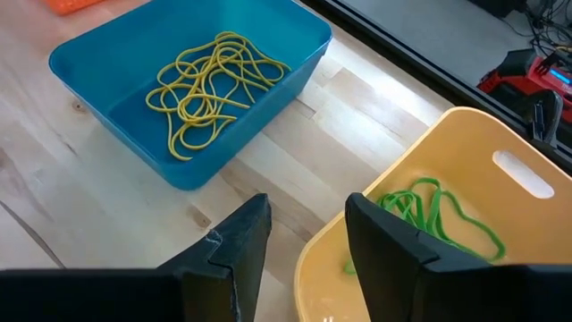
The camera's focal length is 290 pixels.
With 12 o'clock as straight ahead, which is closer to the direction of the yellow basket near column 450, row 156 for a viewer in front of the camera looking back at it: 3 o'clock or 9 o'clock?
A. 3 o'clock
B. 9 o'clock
B
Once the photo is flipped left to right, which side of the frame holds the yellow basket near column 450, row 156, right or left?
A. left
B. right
A
